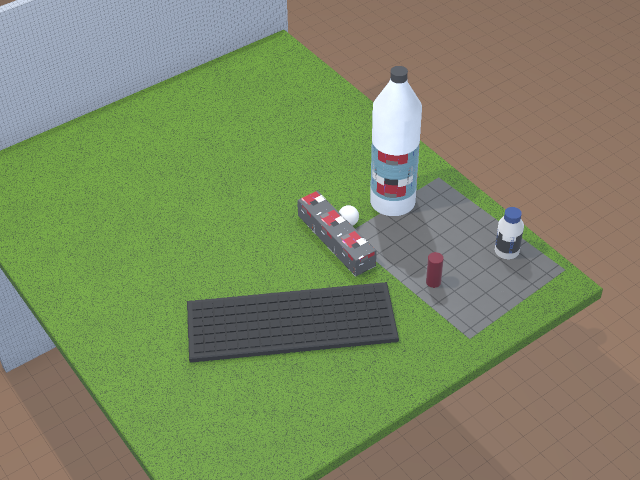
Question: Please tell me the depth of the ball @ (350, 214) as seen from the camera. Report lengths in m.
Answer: 2.00

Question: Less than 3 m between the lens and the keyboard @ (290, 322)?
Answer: yes

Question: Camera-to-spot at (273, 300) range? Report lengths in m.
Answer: 1.88

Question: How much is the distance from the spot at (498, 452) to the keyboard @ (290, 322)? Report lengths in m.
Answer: 0.81

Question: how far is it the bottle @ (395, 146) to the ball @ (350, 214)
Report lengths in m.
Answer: 0.16

